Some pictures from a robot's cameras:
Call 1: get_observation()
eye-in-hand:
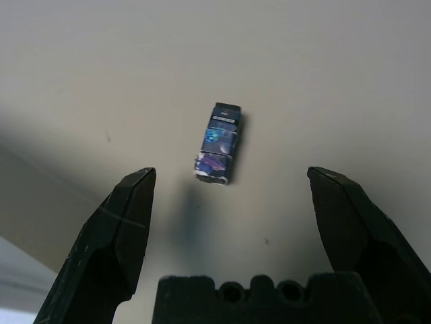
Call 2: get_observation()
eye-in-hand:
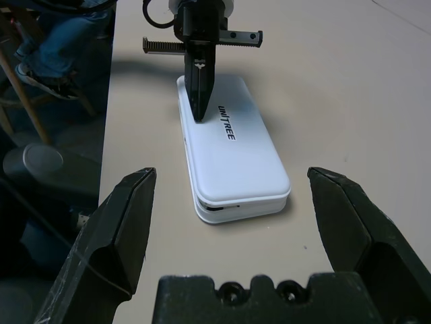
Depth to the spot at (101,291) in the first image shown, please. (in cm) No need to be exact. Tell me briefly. Roughly 7 cm.
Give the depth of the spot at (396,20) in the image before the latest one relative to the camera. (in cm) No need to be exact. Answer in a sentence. The depth is 18 cm.
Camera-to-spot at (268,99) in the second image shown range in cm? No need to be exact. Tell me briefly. Depth: 35 cm.
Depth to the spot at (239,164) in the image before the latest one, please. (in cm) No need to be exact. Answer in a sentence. It's about 15 cm away.
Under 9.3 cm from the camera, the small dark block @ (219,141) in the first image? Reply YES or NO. NO.
